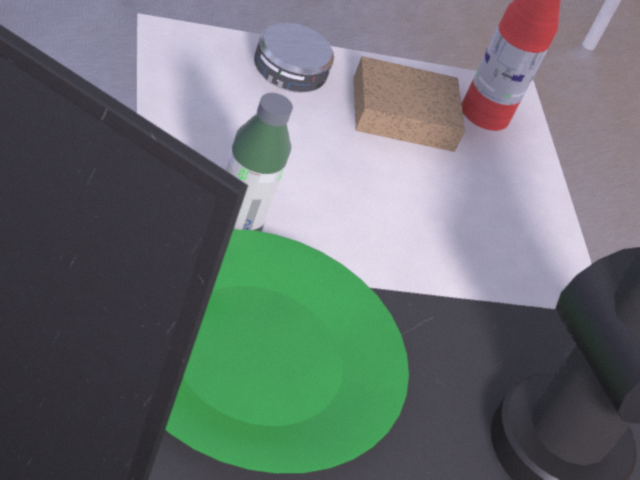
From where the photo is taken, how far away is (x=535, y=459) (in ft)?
3.575

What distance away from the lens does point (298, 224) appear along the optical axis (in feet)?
4.113

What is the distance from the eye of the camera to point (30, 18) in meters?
2.301

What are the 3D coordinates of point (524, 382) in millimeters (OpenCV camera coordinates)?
(184, 128, 1147)

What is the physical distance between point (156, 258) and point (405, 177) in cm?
78.3

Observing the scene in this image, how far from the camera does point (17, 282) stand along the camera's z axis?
65.2 cm

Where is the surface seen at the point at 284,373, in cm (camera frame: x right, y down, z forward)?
(-3.1, 11.7, 111.6)

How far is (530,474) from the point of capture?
1.089 m

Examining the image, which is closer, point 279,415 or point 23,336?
point 23,336

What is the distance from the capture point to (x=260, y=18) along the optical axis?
249.7 centimetres

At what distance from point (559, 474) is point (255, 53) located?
0.582m

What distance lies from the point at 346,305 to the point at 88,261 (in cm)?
58.6

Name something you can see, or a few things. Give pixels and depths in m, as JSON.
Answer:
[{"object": "plate", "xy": [289, 362], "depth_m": 1.126}, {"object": "bottle", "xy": [261, 158], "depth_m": 1.140}]

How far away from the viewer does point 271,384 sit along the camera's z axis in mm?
1103

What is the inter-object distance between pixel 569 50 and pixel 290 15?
62.8 cm

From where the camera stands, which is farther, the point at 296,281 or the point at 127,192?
the point at 296,281

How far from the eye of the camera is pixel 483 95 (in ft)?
4.654

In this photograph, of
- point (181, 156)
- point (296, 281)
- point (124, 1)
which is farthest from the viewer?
point (124, 1)
